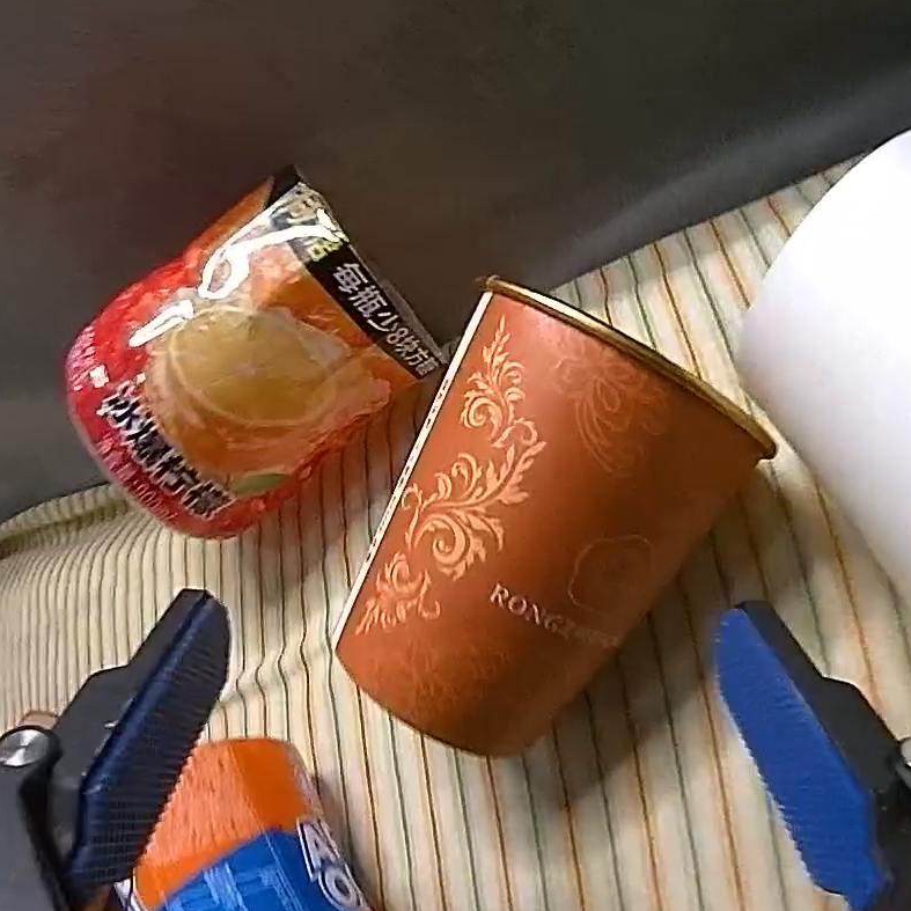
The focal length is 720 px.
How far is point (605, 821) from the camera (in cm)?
14.2
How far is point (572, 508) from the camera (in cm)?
11.5
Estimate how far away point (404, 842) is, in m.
0.162
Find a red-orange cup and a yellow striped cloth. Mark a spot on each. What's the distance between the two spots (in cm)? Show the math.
Red-orange cup: at (566, 474), depth ≈ 11.5 cm
Yellow striped cloth: at (605, 902), depth ≈ 13.3 cm
Offset in the image plane ≈ 10.2 cm
Depth offset = 13.3 - 11.5 = 1.8 cm
Straight-line distance = √(offset in the image plane² + depth offset²) = √(10.2² + 1.8²) = 10.4 cm
